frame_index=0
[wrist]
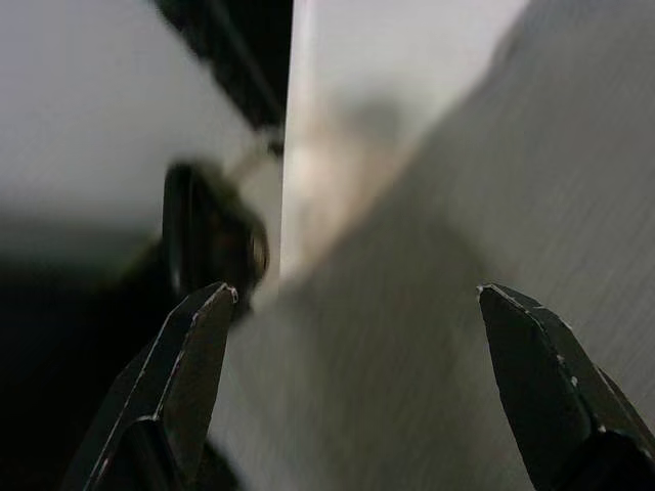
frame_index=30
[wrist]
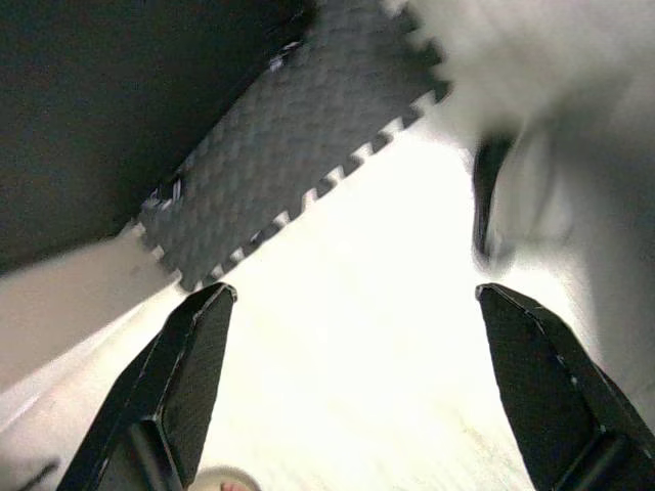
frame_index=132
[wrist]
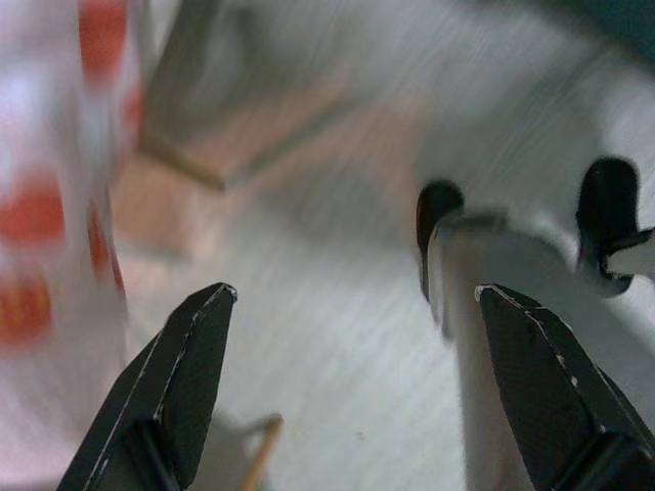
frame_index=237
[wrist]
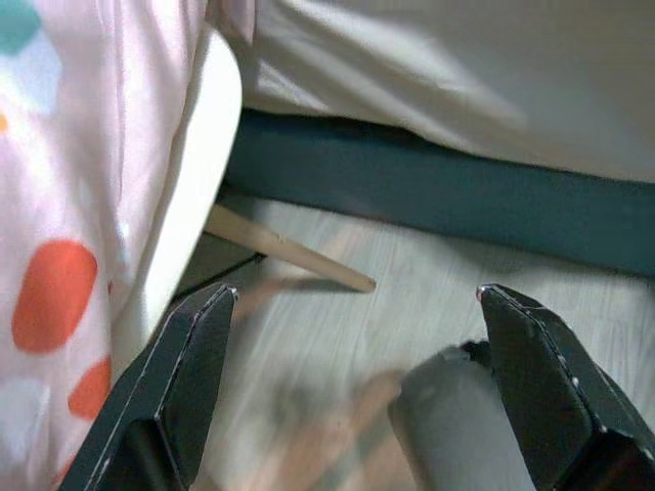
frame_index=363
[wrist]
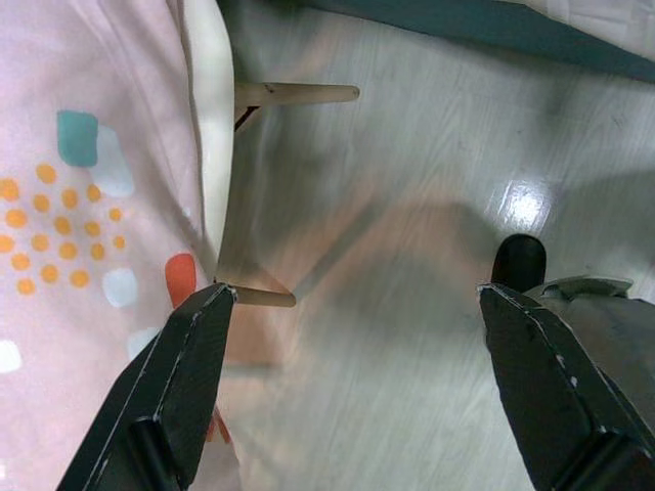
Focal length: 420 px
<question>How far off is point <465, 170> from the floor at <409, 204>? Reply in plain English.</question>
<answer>The real-world distance between the floor at <409, 204> and point <465, 170> is approximately 9.1 cm.</answer>
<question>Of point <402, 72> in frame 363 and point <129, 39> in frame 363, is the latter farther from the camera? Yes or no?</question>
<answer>no</answer>
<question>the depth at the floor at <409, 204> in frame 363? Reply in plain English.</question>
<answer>From where the picture was taken, the floor at <409, 204> in frame 363 is about 61.4 cm away.</answer>
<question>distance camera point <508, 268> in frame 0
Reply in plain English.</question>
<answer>The estimated depth of point <508, 268> in frame 0 from the camera is 13.3 cm.</answer>
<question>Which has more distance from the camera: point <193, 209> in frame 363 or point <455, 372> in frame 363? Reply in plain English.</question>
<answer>Comparing point <193, 209> in frame 363 and point <455, 372> in frame 363, the more distant object is point <455, 372> in frame 363.</answer>
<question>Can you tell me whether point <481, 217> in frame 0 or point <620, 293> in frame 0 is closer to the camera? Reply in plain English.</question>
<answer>Of point <481, 217> in frame 0 and point <620, 293> in frame 0, the one in front from the camera's view is point <620, 293> in frame 0.</answer>
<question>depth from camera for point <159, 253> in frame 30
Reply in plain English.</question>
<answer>The range from the camera to point <159, 253> in frame 30 is 68.1 cm.</answer>
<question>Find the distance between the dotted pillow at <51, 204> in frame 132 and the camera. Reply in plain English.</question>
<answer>Seen from the camera, the dotted pillow at <51, 204> in frame 132 lies at a depth of 15.4 cm.</answer>
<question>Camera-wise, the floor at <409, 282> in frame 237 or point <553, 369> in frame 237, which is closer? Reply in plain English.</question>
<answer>Of the floor at <409, 282> in frame 237 and point <553, 369> in frame 237, the lower depth value goes to point <553, 369> in frame 237.</answer>
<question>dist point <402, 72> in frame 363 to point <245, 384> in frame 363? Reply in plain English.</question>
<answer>Measured in 3D, the distance from point <402, 72> in frame 363 to point <245, 384> in frame 363 is 56.5 cm.</answer>
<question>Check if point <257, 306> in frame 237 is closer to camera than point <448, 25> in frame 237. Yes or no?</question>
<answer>no</answer>
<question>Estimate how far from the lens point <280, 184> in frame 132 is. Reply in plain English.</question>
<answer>As far as I can tell, point <280, 184> in frame 132 is 62.4 cm from the camera.</answer>
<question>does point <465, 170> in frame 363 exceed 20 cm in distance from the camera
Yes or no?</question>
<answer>yes</answer>
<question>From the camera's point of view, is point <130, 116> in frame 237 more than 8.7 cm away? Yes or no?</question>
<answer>yes</answer>
